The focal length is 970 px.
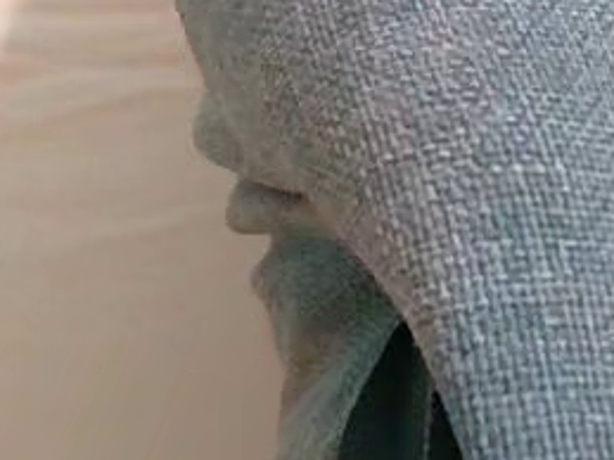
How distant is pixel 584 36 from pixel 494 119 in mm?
12

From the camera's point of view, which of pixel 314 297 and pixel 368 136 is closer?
pixel 368 136

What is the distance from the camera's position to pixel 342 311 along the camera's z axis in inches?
4.04

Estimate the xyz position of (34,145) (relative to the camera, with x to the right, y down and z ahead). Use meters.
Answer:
(-0.066, -0.021, 0.252)

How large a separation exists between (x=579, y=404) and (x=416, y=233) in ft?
0.055

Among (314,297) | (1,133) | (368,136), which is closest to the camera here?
(368,136)

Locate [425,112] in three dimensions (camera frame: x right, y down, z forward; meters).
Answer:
(0.009, -0.009, 0.073)

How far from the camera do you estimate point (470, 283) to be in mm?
68

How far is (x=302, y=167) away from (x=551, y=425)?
0.099ft

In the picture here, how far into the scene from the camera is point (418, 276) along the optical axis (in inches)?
2.77

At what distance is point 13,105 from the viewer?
25.7 centimetres

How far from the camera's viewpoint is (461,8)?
76 mm

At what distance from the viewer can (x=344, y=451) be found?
7.1 cm

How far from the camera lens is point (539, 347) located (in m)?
0.066

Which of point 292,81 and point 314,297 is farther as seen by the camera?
point 314,297

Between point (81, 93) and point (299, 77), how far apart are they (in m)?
0.189

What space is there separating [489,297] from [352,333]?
0.032 m

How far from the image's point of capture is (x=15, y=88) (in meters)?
0.260

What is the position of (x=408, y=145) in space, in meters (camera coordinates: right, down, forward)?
(0.008, -0.006, 0.073)

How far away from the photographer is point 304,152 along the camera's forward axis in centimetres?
8.1

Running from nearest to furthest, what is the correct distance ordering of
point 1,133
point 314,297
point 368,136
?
point 368,136 → point 314,297 → point 1,133
